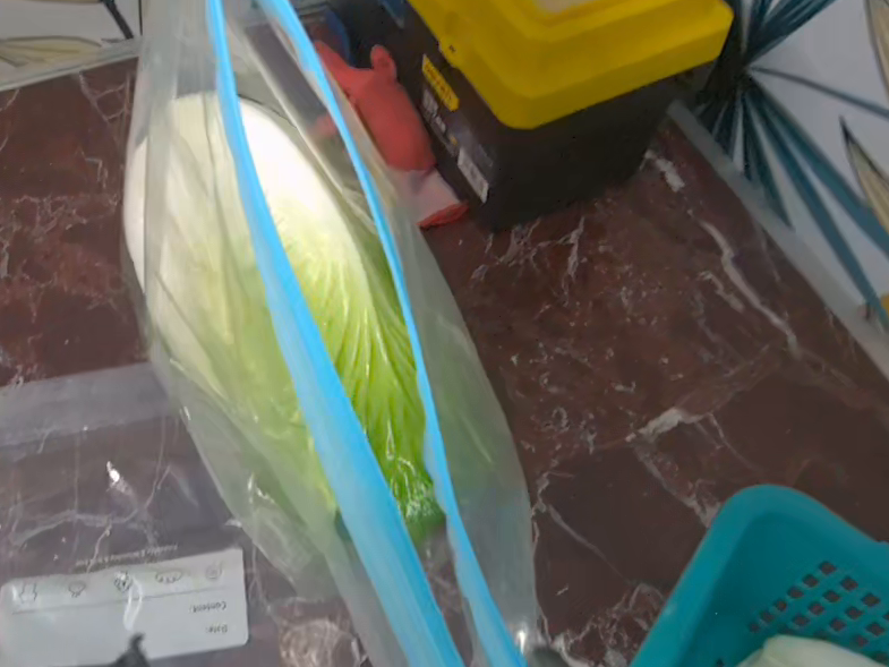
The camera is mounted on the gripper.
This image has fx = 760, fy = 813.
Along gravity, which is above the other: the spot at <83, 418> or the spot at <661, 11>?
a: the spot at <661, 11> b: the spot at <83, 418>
a

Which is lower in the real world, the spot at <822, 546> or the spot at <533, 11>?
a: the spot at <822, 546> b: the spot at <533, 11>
a

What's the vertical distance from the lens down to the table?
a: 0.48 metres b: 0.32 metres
a

